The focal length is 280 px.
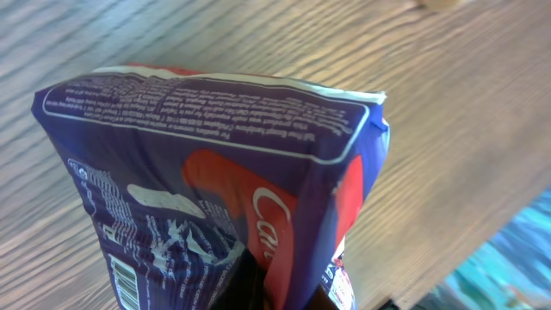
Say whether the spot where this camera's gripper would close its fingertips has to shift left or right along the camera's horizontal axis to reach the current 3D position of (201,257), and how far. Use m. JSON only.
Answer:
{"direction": "left", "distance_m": 0.026}

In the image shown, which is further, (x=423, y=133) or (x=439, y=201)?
(x=439, y=201)

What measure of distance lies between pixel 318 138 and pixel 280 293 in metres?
0.04

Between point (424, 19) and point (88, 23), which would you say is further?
point (424, 19)

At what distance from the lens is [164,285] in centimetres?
11.5

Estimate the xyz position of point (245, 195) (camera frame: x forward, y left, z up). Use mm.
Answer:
(75, 7, -11)

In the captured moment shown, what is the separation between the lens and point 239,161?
7.4cm

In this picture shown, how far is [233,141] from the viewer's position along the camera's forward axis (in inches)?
2.99

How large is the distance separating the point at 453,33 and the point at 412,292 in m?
0.36

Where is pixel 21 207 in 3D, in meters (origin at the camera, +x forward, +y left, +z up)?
(0.189, 0.171, -0.037)

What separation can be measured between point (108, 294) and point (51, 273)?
1.86 inches

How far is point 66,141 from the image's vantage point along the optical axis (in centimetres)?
10.7

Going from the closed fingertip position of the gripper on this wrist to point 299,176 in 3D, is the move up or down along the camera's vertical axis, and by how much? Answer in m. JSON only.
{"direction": "up", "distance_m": 0.030}

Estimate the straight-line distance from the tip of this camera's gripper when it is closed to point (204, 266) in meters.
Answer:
0.03

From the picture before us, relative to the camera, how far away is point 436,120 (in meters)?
0.33

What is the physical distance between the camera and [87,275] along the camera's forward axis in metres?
0.22

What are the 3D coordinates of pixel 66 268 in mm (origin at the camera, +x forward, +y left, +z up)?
(213, 159, -88)

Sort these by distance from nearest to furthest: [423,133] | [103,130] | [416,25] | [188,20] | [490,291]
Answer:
[103,130] → [188,20] → [416,25] → [423,133] → [490,291]

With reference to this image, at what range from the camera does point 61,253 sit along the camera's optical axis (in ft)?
0.68

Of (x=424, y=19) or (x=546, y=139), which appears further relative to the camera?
(x=546, y=139)

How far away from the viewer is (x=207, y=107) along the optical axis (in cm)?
8.6

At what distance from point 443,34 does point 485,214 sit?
0.31 meters

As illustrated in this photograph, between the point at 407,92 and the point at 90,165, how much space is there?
29.3cm

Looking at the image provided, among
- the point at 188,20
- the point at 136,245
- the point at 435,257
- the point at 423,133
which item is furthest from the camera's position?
the point at 435,257

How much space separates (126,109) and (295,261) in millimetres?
75

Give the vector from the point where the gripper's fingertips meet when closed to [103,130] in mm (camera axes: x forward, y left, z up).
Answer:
(1, 58, 43)

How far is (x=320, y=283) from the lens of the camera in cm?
6.9
